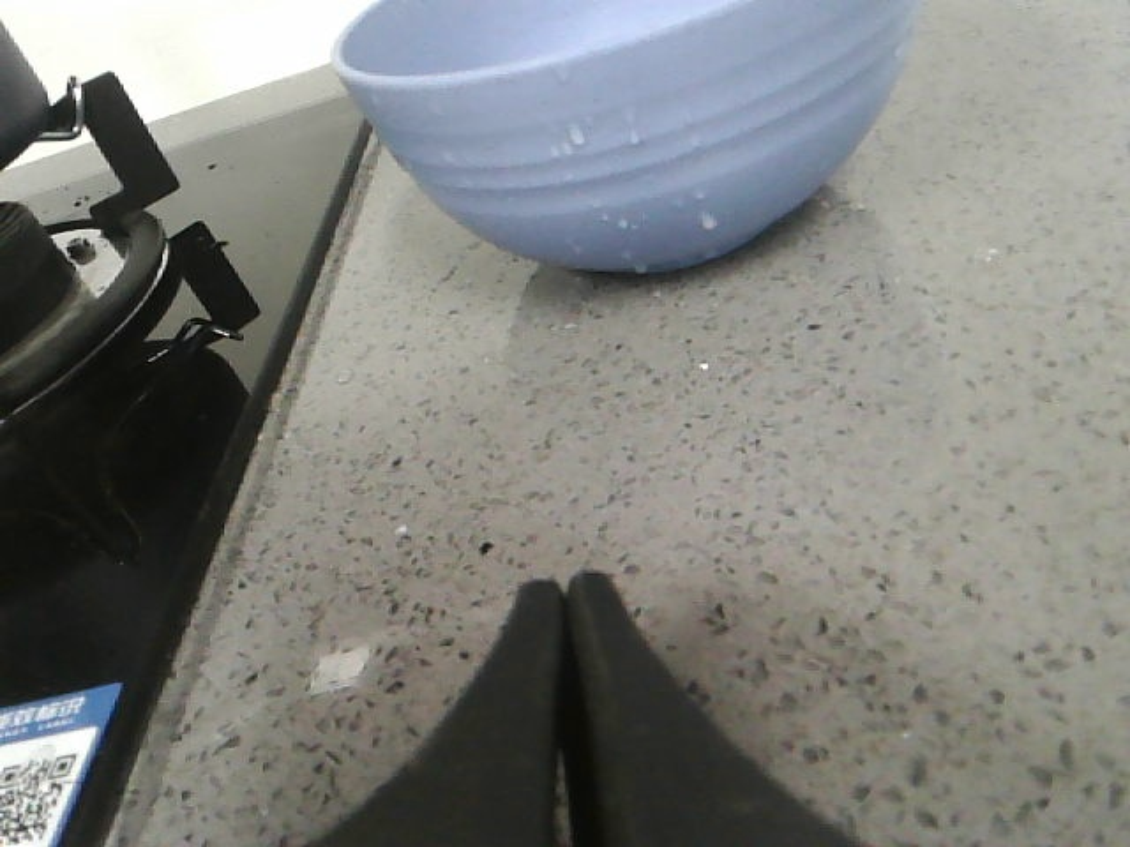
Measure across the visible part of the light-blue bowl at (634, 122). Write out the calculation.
Actual span ≈ 11.2 cm
Edge pixels: (378, 136), (862, 136)
Apparent span = 862 - 378 = 484 px
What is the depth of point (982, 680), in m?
0.126
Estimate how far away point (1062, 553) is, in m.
0.137
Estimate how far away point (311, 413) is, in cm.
23.3
